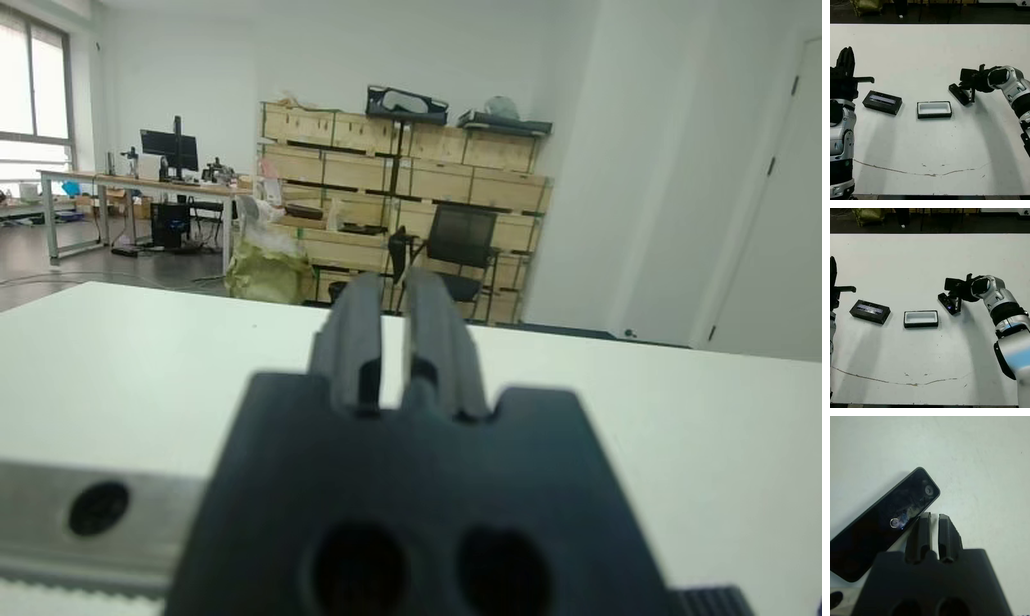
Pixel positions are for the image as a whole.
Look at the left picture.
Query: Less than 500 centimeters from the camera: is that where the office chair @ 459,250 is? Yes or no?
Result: yes
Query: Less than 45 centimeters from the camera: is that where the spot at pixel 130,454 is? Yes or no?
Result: yes
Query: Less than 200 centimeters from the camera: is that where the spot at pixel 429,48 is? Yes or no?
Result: no
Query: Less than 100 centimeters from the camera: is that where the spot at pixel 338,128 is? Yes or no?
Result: no
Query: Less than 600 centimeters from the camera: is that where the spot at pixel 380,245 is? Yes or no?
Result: yes
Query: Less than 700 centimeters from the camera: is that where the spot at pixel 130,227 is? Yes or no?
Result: yes
